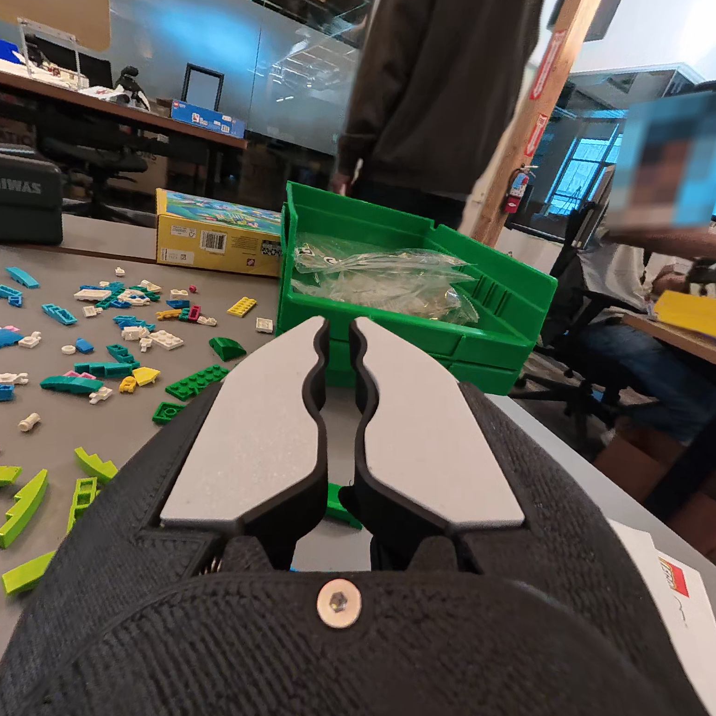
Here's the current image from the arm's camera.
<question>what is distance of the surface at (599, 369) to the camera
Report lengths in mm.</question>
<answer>about 1484 mm</answer>
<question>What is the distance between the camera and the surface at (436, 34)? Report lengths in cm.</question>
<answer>about 77.7 cm</answer>
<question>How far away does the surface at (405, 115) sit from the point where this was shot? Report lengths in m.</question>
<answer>about 0.843 m</answer>
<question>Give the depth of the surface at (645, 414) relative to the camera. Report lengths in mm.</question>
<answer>about 1507 mm</answer>
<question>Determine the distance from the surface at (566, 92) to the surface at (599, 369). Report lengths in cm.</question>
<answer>about 472.5 cm</answer>
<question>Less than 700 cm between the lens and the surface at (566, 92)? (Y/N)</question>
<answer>Y</answer>
